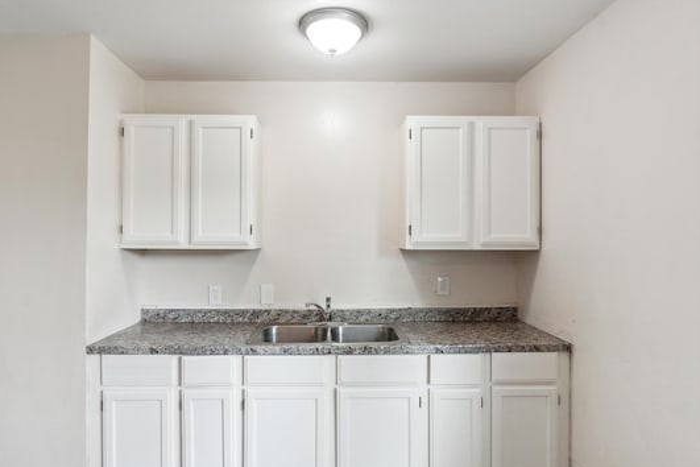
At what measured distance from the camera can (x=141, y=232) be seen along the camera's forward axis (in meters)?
2.26

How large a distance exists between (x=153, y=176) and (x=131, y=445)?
1.40 m

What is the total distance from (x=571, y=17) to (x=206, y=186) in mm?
1998

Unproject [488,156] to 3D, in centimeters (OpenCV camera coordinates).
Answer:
(79, -44, 238)

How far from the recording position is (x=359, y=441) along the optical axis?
2030 mm

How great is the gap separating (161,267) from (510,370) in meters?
2.14

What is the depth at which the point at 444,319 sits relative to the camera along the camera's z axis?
2665mm

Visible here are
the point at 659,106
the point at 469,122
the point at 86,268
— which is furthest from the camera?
the point at 469,122

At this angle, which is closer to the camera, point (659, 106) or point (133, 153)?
point (659, 106)

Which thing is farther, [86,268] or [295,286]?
[295,286]

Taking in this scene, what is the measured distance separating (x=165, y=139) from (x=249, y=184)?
21.2 inches

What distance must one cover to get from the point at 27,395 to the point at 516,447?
2.43m

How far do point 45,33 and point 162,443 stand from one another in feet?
6.93

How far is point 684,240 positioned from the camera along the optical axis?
1425mm

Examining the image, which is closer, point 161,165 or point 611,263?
point 611,263

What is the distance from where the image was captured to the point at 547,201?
7.65ft

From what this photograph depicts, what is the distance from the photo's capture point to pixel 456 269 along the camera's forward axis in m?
2.70

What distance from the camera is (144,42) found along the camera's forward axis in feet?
6.88

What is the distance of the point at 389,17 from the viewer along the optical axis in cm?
188

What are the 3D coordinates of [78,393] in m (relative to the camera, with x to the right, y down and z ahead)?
(-1.33, 0.78, 1.94)

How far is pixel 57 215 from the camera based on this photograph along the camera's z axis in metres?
1.97

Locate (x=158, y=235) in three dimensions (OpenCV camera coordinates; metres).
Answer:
(-1.08, 0.01, 2.27)

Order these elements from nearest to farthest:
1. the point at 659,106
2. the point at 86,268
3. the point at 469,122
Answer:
1. the point at 659,106
2. the point at 86,268
3. the point at 469,122
